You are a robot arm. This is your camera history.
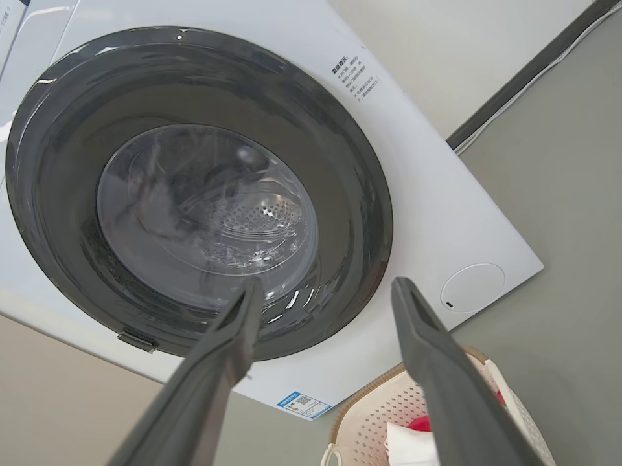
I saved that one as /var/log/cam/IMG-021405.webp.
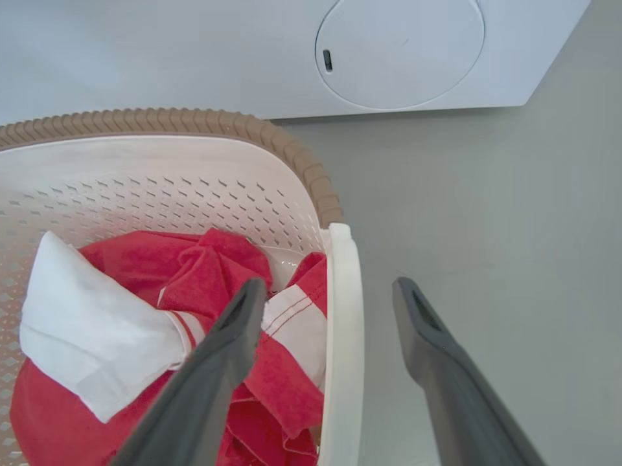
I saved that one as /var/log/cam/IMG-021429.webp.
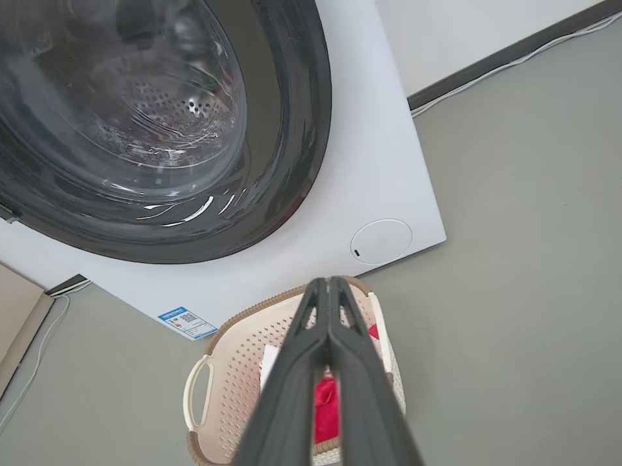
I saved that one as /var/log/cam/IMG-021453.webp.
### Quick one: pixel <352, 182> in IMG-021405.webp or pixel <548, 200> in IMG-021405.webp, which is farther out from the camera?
Pixel <548, 200> in IMG-021405.webp

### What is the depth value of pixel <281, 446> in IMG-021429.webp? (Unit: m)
0.183 metres

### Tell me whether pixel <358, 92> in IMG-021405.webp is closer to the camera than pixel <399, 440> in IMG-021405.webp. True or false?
True

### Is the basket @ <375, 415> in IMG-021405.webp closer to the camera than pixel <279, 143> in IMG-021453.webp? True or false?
False

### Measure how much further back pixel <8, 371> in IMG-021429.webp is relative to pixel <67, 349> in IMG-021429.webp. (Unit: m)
0.055 metres

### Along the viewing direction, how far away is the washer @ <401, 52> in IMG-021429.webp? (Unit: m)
0.189 metres

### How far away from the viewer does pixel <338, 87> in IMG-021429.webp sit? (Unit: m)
0.223 metres

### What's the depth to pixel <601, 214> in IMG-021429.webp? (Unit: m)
0.238 metres

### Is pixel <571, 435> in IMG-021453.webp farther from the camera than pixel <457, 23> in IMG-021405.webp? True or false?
False

